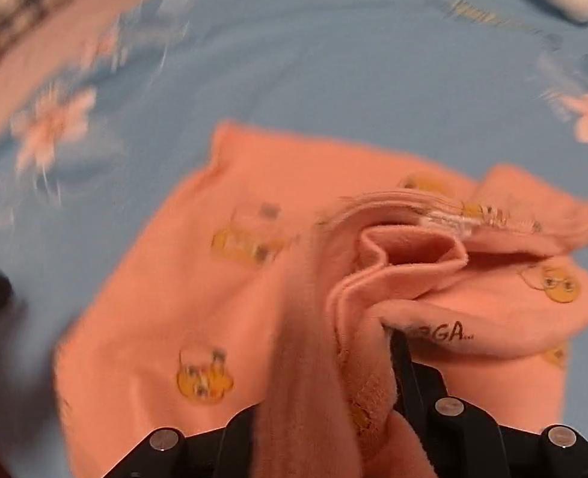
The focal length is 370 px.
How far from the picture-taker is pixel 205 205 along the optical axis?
0.689 feet

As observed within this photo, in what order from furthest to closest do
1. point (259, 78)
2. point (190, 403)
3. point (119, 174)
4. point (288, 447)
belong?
point (259, 78)
point (119, 174)
point (190, 403)
point (288, 447)

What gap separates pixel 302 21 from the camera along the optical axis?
0.343 meters

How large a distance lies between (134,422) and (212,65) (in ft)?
0.993

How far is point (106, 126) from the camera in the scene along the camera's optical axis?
288mm

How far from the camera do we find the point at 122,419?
120 millimetres

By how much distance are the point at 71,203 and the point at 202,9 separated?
12.78 inches

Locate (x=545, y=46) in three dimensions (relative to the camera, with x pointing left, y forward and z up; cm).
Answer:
(-28.0, 31.6, 23.0)

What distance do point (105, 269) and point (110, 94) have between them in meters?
0.210

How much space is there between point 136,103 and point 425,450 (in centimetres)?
33.6

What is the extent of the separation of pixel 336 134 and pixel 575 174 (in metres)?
0.180

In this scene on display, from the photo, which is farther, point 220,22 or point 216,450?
point 220,22

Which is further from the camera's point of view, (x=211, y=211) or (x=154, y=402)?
(x=211, y=211)

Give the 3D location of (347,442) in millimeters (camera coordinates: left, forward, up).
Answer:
(-9, 66, -41)

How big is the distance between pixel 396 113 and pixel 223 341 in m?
0.204

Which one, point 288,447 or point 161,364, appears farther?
point 161,364

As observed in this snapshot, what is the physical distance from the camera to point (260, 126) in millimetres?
258

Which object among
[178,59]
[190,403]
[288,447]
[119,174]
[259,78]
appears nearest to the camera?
[288,447]

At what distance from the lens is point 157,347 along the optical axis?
14.2 centimetres

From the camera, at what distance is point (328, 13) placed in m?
0.350

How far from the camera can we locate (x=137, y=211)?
0.742 feet

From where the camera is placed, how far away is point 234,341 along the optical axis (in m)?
0.134

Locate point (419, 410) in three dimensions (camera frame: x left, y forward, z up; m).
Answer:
(-0.027, 0.073, -0.038)
